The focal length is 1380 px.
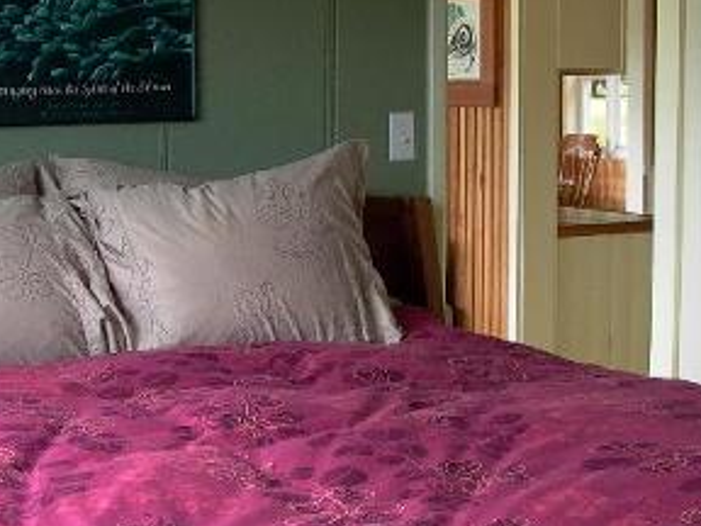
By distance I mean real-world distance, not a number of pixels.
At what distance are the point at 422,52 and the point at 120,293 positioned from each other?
117 centimetres

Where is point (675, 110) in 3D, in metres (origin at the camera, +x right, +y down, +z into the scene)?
(0.90, -0.42, 3.89)

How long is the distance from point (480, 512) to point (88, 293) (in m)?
1.24

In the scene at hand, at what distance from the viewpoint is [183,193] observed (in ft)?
8.95

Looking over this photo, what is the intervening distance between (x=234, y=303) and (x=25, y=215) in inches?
16.7

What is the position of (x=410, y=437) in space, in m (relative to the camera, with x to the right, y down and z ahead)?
(0.08, 0.23, 1.86)

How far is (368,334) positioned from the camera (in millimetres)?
2705

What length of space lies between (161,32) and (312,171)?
507 mm

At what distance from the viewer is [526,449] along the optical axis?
178 centimetres

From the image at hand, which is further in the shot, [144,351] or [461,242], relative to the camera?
[461,242]

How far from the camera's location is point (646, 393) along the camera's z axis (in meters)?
2.10

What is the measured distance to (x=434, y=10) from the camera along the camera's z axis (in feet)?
11.2

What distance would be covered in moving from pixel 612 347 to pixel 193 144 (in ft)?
8.12

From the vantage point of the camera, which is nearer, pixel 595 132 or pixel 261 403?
pixel 261 403

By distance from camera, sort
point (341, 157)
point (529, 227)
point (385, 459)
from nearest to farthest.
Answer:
1. point (385, 459)
2. point (341, 157)
3. point (529, 227)

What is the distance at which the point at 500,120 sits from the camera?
5140mm

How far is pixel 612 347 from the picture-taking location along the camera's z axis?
16.9 feet

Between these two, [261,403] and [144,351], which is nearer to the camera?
[261,403]

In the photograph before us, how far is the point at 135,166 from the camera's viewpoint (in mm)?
3028

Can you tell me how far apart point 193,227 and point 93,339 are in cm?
30

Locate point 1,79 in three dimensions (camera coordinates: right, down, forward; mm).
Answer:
(-743, -391, 2887)

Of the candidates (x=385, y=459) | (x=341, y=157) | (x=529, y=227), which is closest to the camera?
(x=385, y=459)

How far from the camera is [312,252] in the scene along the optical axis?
8.90 ft
